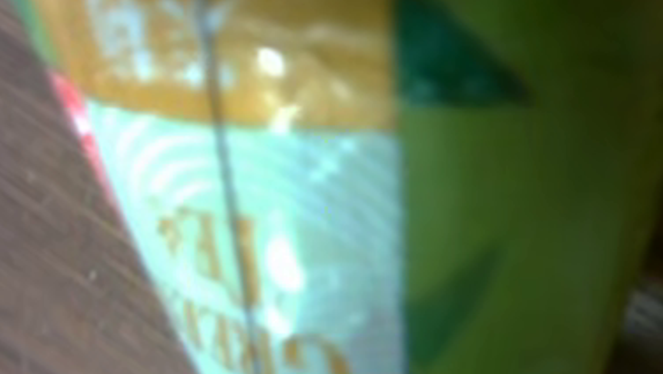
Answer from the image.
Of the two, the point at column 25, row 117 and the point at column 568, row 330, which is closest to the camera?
the point at column 568, row 330
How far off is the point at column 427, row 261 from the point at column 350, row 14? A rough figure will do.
roughly 1in
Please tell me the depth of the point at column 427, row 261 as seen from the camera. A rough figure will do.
roughly 2in
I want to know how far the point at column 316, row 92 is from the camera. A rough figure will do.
roughly 2in
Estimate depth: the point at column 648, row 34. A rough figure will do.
roughly 2in
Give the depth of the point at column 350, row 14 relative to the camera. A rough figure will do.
roughly 2in
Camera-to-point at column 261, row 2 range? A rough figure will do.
roughly 2in
